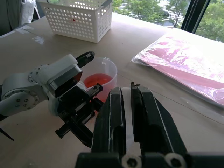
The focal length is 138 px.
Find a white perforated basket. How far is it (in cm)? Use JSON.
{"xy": [75, 18], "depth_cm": 49.2}
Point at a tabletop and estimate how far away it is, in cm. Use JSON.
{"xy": [147, 75], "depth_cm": 44.1}
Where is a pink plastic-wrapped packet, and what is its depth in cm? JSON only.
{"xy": [182, 66], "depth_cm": 44.7}
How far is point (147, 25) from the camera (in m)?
0.653
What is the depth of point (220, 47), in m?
0.523
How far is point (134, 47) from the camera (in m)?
0.539
